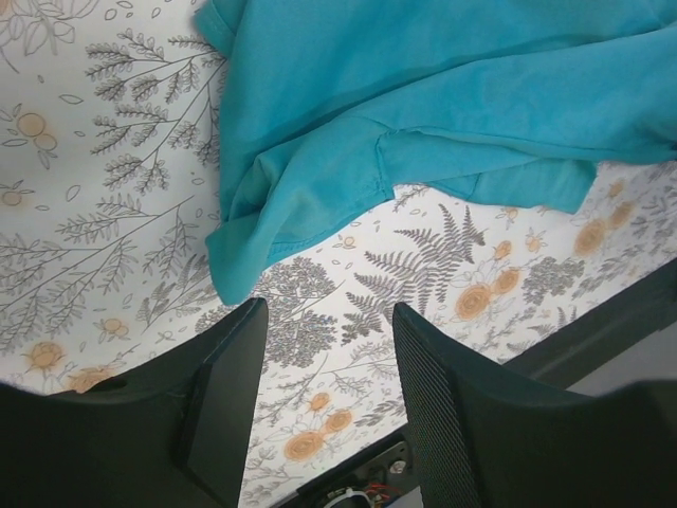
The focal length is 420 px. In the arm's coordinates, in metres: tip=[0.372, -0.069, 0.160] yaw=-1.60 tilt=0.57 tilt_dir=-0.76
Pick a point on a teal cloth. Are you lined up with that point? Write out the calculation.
Teal cloth: at (494, 103)
Spot straight below the gripper: (265, 224)
Error right in the picture ≈ 0.175 m
Error up in the picture ≈ 0.050 m
Picture right, in the arm's axes = (cos(yaw), sin(yaw)) = (cos(-1.60), sin(-1.60)) = (-0.029, -1.000)
Picture up, in the arm's axes = (-sin(yaw), cos(yaw)) = (1.000, -0.029)
Move = error right × picture right + error up × picture up = 0.175 × (-0.029, -1.000) + 0.050 × (1.000, -0.029) = (0.045, -0.176) m
New position = tip + move = (0.372, -0.069) + (0.045, -0.176) = (0.417, -0.245) m
Length of the move = √(0.045² + (-0.176)²) = 0.182 m
Lined up (within 0.02 m)? 0.182 ≥ 0.02, so no
